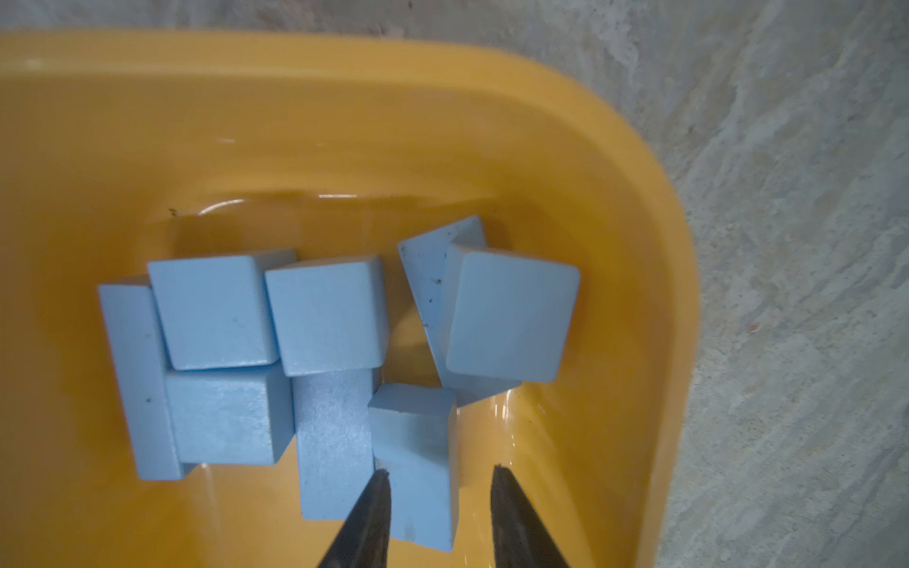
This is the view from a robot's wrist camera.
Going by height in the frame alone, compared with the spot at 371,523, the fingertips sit higher.
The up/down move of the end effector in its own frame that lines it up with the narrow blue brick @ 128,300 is 1.8 inches up.
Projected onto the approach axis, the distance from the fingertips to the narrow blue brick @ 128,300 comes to 0.7 inches.
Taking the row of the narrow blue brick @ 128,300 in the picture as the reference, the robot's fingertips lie below it.
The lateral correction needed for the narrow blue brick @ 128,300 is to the left.
